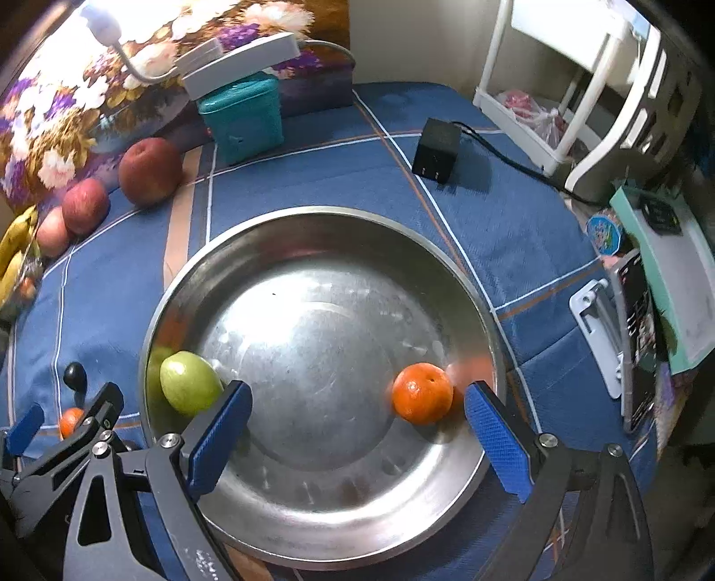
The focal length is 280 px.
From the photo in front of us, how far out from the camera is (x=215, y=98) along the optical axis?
173mm

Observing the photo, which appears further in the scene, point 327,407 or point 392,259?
point 392,259

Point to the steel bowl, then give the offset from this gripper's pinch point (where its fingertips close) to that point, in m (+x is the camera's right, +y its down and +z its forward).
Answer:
[447,482], offset (0.051, 0.064, -0.001)

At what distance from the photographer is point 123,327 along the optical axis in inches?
6.73

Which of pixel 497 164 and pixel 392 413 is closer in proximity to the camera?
pixel 392 413

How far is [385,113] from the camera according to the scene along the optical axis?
0.282 m

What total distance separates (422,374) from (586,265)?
0.226m

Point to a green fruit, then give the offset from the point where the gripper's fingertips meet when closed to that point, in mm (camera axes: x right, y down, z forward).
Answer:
[190, 381], offset (-96, 6, 4)

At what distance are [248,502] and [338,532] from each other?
0.195 feet

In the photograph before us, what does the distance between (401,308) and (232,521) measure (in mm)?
179

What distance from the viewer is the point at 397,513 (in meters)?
0.127

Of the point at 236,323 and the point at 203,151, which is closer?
the point at 236,323

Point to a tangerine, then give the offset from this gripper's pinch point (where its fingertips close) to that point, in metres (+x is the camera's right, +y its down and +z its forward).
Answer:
(422,392), offset (0.035, 0.009, 0.010)

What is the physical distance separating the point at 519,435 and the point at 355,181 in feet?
0.755

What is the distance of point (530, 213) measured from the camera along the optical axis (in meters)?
0.227

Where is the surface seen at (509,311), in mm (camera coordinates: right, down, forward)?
(118, 3, 188)

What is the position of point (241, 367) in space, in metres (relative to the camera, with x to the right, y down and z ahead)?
(-0.077, 0.040, 0.170)

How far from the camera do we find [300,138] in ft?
0.841

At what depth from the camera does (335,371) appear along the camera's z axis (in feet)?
0.561

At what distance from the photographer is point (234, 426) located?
9.1cm
